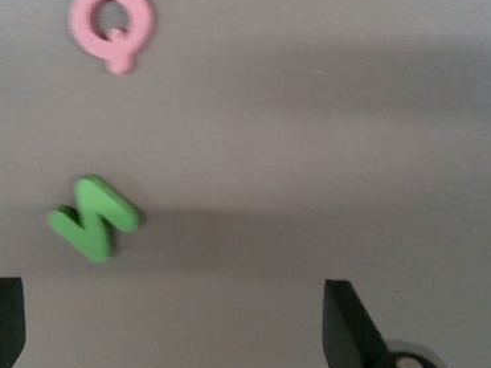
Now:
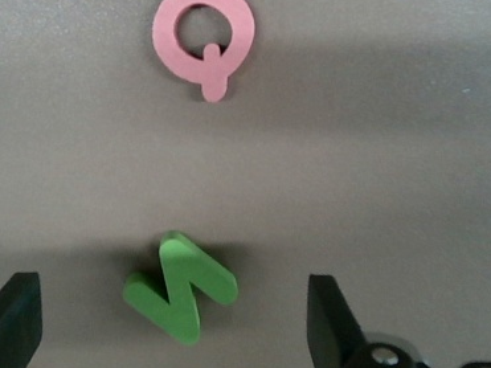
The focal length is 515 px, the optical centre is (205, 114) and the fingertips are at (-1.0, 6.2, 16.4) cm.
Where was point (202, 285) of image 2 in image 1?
[107, 215]
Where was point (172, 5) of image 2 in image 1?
out of view
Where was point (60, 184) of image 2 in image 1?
[2, 134]
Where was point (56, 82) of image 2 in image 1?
[0, 55]
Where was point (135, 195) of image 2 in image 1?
[59, 144]
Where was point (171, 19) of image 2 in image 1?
[84, 8]
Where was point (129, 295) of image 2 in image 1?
[51, 221]
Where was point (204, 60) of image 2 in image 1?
[111, 41]
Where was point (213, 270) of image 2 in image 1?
[116, 204]
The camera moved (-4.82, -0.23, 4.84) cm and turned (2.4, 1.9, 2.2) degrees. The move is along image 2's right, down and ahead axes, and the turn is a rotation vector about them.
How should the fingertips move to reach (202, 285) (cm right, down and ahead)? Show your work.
In image 1: (107, 215)
Lens distortion: small
Without the rotation = (107, 215) rotated by (-2.4, -1.9, -2.2) degrees = (93, 242)
Parallax in x = 93 - 202 = -109 px
Pixels from centre = 93 - 205 = -112 px
Depth = (focal length * move right - pixels from centre * move ahead) / parallax = (515 * (-4.82) - (-112) * 4.84) / (-109) = (-2482.3 - (-542.08)) / (-109) = -1940.22 / (-109) = 17.8 cm
Right of the camera = (x - centre x) * depth / focal length = (202 - 205) * 17.8 / 515 = -0.1 cm
Down from the camera = (y - centre y) * depth / focal length = (285 - 114) * 17.8 / 515 = 5.9 cm
From the fingertips = (right, down, depth) - fingertips = (-0.1, 5.9, 17.8) - (-1.0, 6.2, 16.4) = (0.9, -0.3, 1.4) cm
Would the fingertips close on that exact spot? maybe
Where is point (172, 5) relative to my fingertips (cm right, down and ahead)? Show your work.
In image 1: out of view, so can't triangulate
Depth ~ 16.4 cm
Right of the camera = (x - centre x) * depth / focal length = (172 - 205) * 16.4 / 515 = -1.1 cm
Down from the camera = (y - centre y) * depth / focal length = (5 - 114) * 16.4 / 515 = -3.5 cm
From the fingertips = (right, down, depth) - fingertips = (-1.1, -3.5, 16.4) - (-1.0, 6.2, 16.4) = (-0.1, -9.7, 0.0) cm
Would the fingertips close on that exact spot? no
